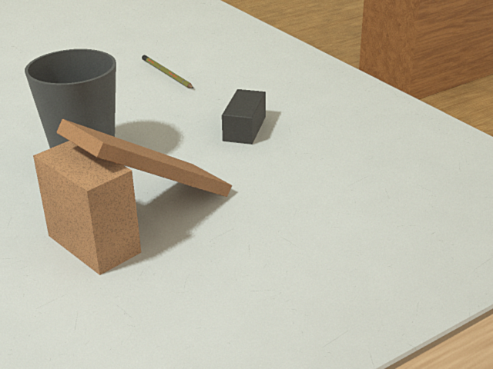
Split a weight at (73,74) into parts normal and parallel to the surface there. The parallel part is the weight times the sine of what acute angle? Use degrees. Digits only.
83
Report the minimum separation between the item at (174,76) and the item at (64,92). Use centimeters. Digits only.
16.1
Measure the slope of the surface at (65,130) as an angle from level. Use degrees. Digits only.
53
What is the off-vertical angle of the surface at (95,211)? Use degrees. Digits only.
0
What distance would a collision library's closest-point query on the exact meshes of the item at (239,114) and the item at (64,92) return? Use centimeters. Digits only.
11.1
